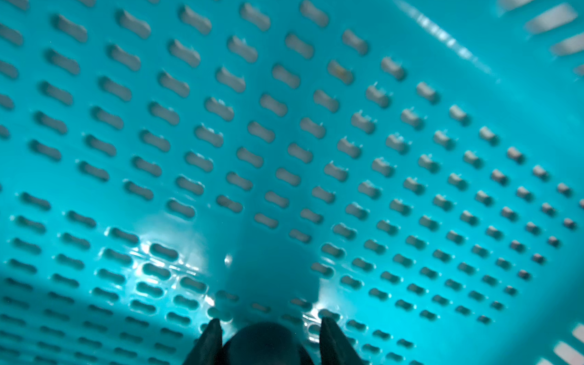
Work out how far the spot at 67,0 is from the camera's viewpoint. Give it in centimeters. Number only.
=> 6.3
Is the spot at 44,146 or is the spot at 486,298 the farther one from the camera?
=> spot at 486,298
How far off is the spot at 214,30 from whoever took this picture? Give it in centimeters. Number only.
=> 7.1
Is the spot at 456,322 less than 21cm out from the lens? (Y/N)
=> Y.
